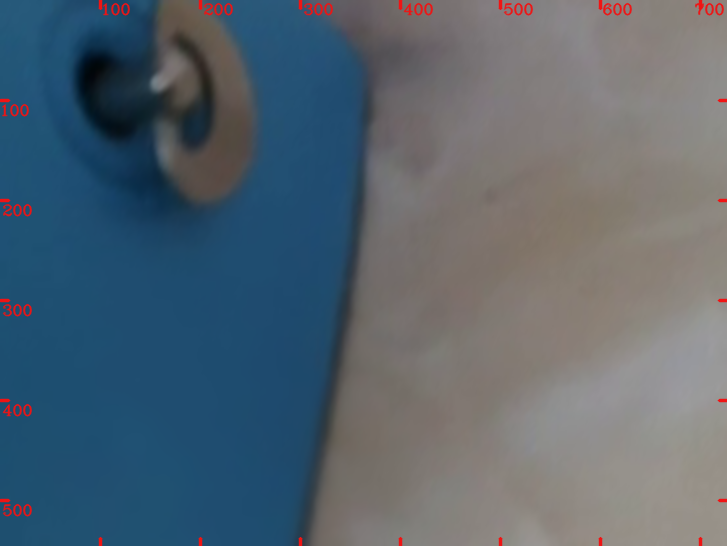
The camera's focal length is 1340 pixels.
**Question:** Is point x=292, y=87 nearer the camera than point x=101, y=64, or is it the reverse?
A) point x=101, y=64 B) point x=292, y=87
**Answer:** A

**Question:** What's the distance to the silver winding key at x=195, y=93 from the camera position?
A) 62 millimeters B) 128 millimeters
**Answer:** B

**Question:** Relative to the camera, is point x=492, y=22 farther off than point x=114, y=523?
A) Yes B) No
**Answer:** A

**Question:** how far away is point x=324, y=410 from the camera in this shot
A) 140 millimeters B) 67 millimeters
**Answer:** A

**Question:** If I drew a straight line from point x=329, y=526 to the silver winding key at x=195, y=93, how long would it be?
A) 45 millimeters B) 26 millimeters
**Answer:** A

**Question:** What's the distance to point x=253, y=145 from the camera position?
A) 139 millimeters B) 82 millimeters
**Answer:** A

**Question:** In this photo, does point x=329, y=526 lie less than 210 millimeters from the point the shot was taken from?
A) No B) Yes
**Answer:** B

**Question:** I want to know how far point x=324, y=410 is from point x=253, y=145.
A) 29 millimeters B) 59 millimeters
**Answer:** A

